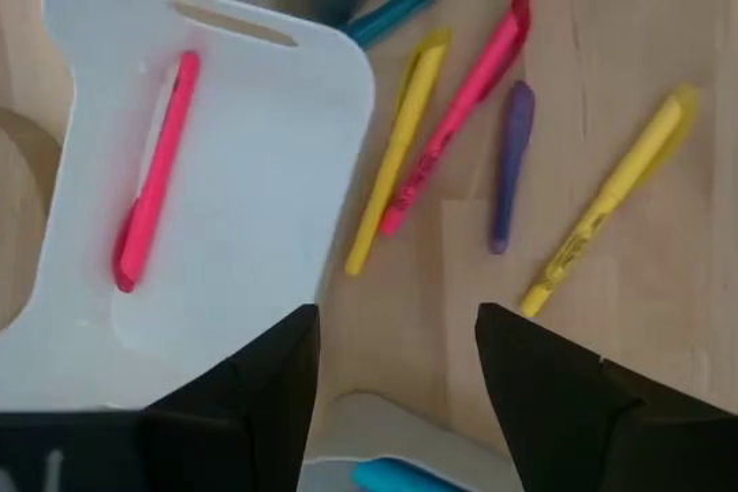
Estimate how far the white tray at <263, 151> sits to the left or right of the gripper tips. 2.6 in to the left
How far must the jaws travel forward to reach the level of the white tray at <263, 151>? 6.2 in
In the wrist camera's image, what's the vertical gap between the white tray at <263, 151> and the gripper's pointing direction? 0.9 in up
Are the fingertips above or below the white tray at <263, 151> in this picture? below
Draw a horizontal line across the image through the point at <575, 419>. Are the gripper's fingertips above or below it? above
